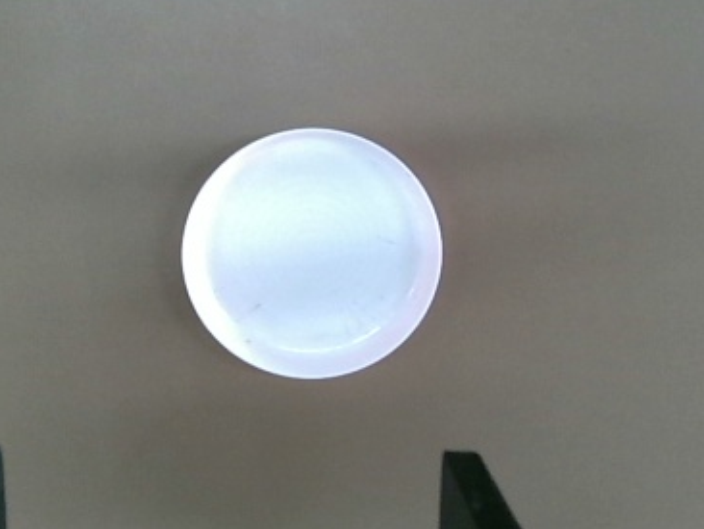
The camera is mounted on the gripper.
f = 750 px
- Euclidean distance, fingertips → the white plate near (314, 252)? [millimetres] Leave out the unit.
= 384
